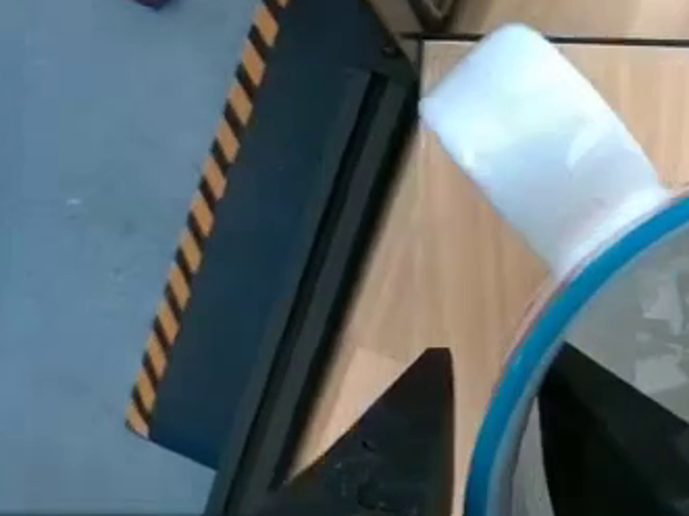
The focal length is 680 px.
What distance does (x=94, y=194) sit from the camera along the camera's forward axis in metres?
1.172

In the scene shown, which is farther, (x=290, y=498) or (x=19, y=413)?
(x=19, y=413)

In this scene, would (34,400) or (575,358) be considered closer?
(575,358)

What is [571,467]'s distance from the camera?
82mm

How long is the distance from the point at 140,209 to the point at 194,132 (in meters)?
0.156

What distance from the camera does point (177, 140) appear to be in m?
1.131

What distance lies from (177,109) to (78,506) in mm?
696

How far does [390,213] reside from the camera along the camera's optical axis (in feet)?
0.739

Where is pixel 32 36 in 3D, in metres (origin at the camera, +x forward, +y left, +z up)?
(1.186, 0.511, 0.366)

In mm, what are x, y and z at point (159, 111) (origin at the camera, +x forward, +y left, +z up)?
(1136, 294, 236)

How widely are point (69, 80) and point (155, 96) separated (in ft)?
0.504

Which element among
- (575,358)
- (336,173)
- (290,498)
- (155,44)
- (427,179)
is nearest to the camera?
(290,498)

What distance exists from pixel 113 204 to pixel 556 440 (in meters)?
1.156

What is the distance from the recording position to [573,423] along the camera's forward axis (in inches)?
3.16

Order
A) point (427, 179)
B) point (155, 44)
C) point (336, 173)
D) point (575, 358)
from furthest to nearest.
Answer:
point (155, 44) → point (336, 173) → point (427, 179) → point (575, 358)

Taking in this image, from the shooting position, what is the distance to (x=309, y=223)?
0.226 meters

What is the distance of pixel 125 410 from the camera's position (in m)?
1.174

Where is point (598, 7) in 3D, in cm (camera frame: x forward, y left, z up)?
(19.5, -7.6, 7.5)

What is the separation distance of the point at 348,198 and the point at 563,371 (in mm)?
143

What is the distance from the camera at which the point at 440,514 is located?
0.076 metres

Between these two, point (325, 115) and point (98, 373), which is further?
point (98, 373)

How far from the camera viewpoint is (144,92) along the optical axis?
44.90 inches

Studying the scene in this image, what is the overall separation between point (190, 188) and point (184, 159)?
0.048 m
